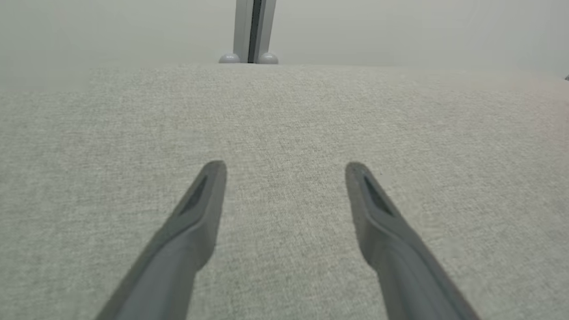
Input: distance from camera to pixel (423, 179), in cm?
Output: roughly 19.5 centimeters
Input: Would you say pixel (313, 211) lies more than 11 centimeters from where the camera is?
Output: yes
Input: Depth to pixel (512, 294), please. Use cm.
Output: roughly 14.4 centimeters
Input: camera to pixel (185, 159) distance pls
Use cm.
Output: roughly 18.1 centimeters
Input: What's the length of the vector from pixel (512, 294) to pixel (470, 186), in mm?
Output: roughly 72 millimeters
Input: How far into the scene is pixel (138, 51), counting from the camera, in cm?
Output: roughly 52.8 centimeters
